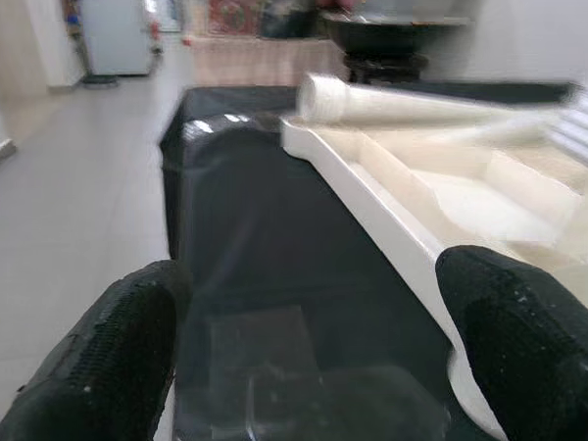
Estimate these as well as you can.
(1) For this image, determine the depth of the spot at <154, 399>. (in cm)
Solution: Roughly 7.5 cm.
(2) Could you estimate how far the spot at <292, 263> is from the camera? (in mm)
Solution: The depth is 284 mm.
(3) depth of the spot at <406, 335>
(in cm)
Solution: Around 23.1 cm.
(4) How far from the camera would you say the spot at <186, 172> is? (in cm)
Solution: Somewhere near 40.2 cm.
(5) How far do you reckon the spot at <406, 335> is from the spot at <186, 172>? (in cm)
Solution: Approximately 26.9 cm.
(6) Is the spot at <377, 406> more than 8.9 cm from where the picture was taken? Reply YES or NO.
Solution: YES
